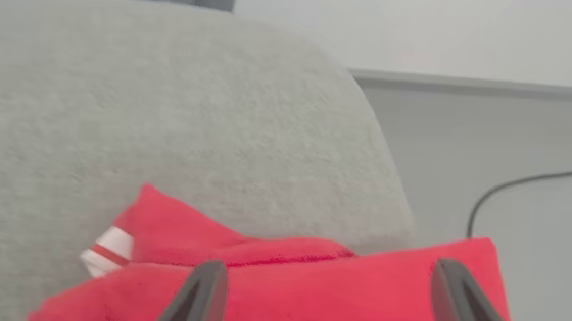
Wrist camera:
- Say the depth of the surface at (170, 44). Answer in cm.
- 34.9 centimeters
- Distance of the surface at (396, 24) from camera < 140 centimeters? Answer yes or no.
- Yes
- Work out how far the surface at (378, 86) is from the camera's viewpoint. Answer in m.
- 0.843 meters
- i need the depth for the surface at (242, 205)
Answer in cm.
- 28.6 centimeters
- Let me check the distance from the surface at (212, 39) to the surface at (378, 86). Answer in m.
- 0.522 meters
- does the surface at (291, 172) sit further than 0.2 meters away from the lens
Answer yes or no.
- Yes
